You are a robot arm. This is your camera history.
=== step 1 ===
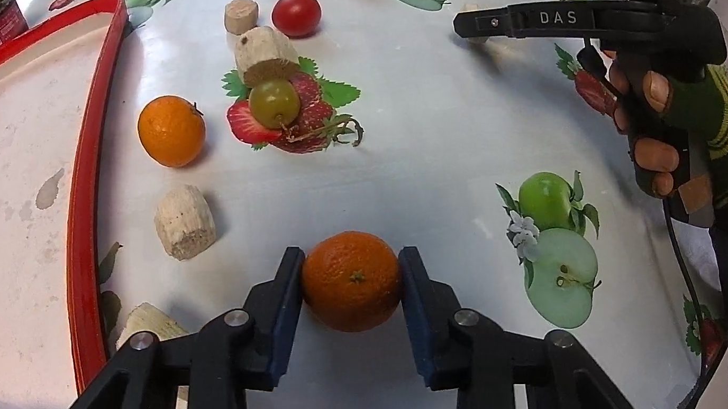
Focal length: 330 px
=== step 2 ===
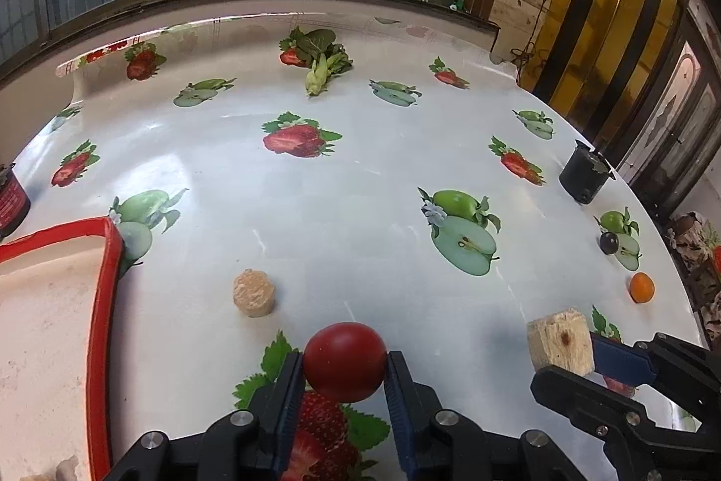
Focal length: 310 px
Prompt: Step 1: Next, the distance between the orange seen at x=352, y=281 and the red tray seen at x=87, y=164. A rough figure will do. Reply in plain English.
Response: Roughly 0.14 meters.

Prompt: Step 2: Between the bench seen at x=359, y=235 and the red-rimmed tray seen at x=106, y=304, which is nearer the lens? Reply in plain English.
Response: The nearer one is the red-rimmed tray.

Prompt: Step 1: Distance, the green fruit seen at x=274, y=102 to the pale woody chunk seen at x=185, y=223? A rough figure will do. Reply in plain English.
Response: I get 0.07 meters.

